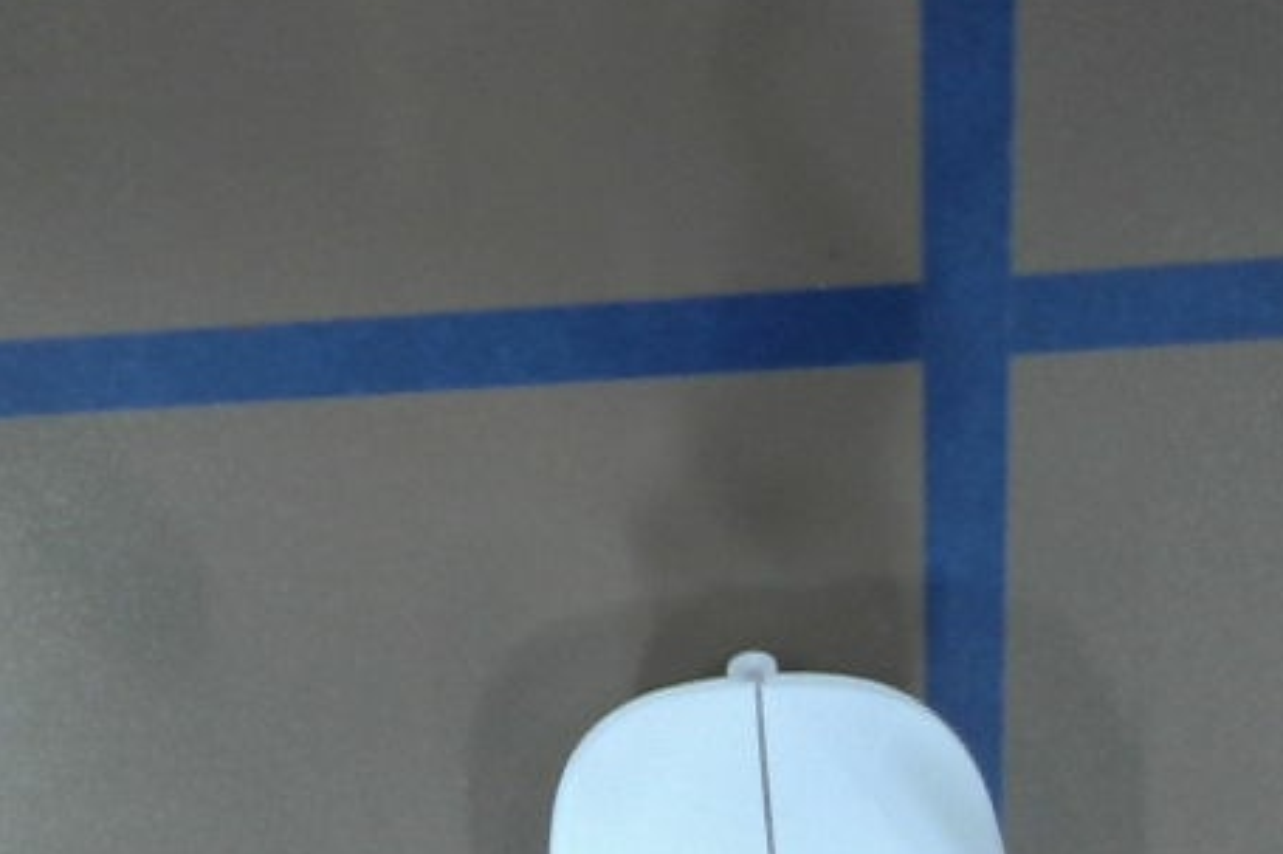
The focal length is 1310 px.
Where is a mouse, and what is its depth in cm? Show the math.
Pixel: (757, 810)
Endpoints: (554, 801), (991, 801)
Apparent size = 991 − 554 = 437 px
Actual size ≈ 5.2 cm
Depth = focal length × actual size ÷ apparent size = 1310 × 5.2 ÷ 437 = 15.6 cm
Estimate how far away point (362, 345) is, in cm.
16.0
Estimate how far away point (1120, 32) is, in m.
0.15
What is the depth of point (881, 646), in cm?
17.2
